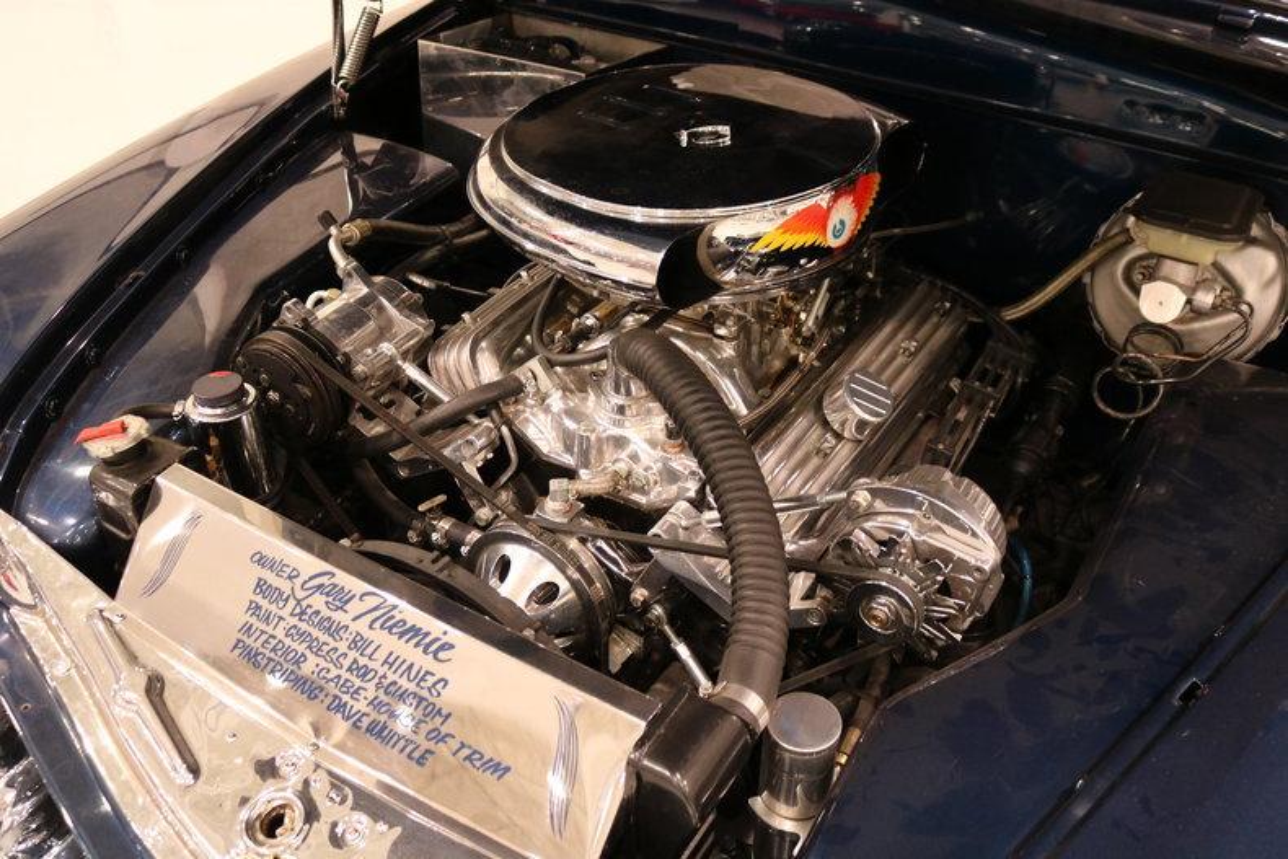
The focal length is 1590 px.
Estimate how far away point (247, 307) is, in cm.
146.2
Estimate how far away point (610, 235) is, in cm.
125.3
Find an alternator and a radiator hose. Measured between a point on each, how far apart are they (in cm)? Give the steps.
Alternator: pixel (921, 556), depth ≈ 124.1 cm
Radiator hose: pixel (736, 517), depth ≈ 115.8 cm
Offset across the image ≈ 15.4 cm
Depth offset = 124.1 - 115.8 = 8.3 cm
Straight-line distance = sqrt(offset across the image^2 + depth offset^2) = sqrt(15.4^2 + 8.3^2) = 17.5 cm
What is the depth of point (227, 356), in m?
1.421
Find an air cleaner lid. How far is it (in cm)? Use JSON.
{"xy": [685, 180], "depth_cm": 128.2}
